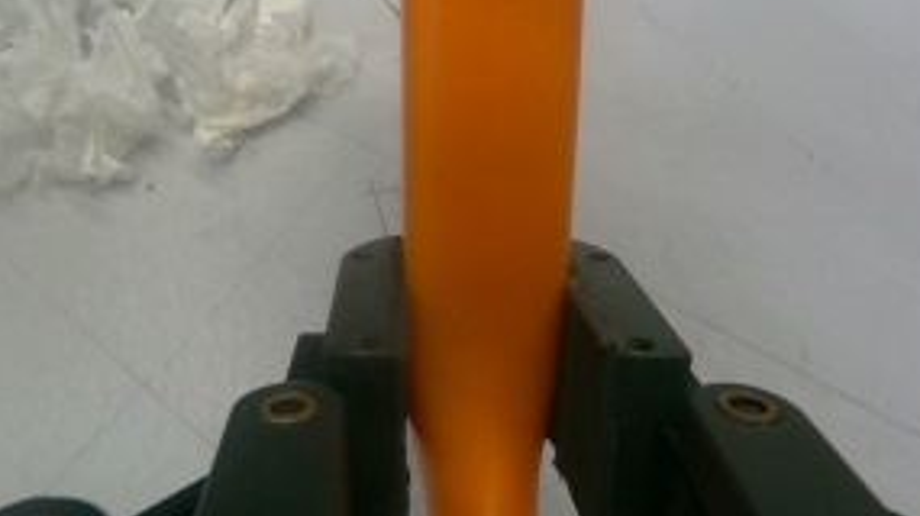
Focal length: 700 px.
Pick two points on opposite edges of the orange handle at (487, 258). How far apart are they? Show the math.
Physical span: about 2.0 cm
Edges: (408, 258), (566, 258)
Span in pixels = 566 - 408 = 158 px
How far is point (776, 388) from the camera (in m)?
0.153
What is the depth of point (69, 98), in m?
0.245
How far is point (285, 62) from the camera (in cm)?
23.5
